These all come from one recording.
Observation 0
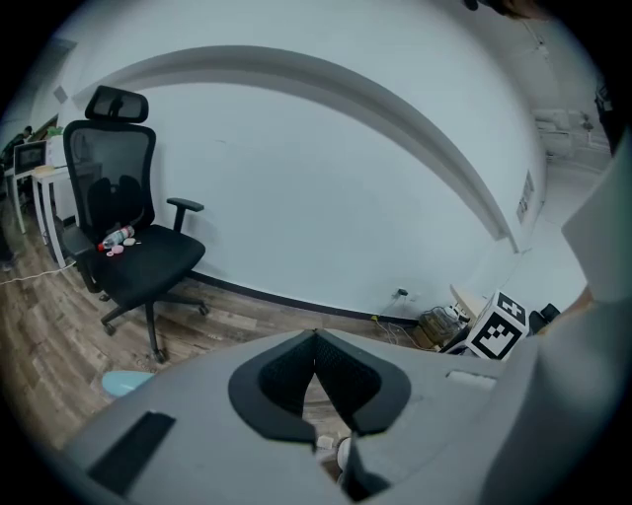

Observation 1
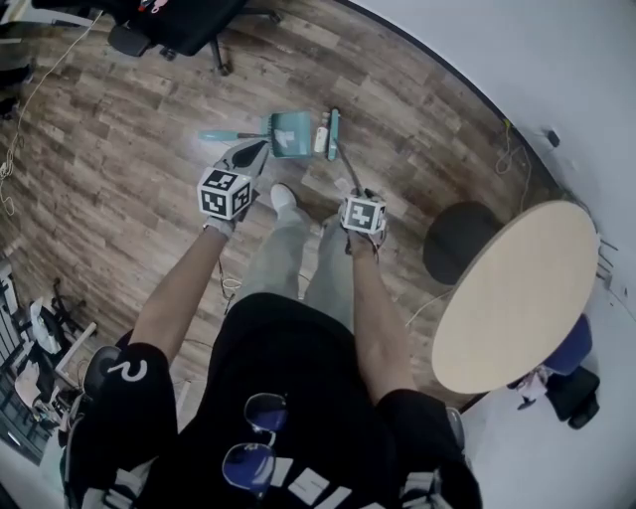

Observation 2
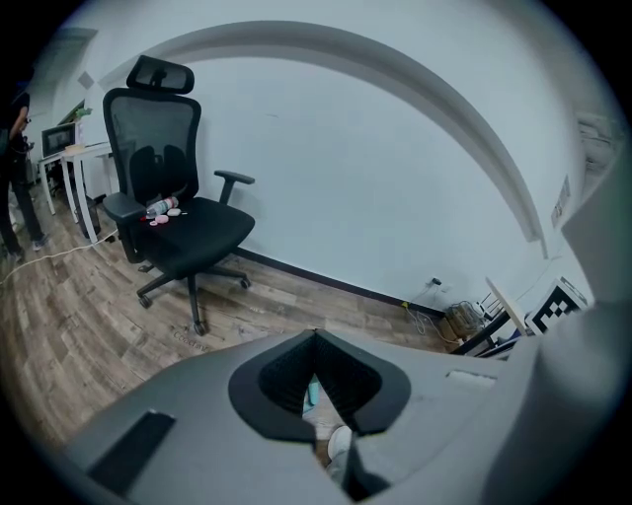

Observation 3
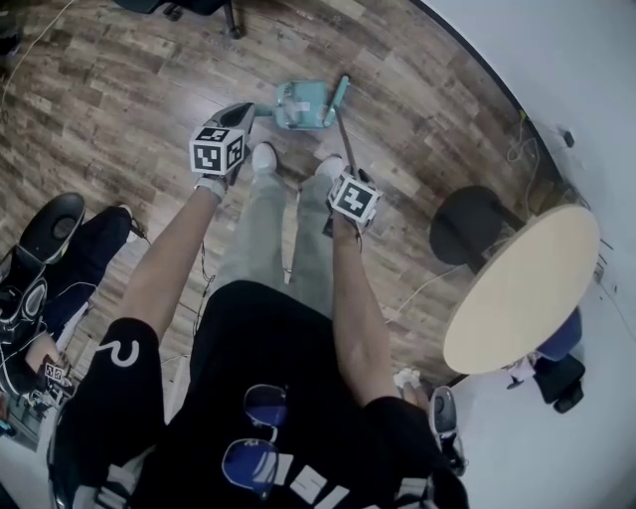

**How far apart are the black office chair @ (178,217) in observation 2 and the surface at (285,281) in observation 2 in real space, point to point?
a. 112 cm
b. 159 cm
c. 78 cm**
c. 78 cm

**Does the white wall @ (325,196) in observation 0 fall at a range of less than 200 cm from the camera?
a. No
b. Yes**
b. Yes

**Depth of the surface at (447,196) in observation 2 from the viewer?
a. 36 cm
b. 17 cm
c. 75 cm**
c. 75 cm

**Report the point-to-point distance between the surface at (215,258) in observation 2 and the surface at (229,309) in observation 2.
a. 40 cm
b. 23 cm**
a. 40 cm

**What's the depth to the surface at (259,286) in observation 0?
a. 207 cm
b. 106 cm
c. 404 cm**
b. 106 cm

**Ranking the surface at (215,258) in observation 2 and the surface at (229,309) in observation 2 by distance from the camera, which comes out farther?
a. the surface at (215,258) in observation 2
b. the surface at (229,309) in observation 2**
b. the surface at (229,309) in observation 2

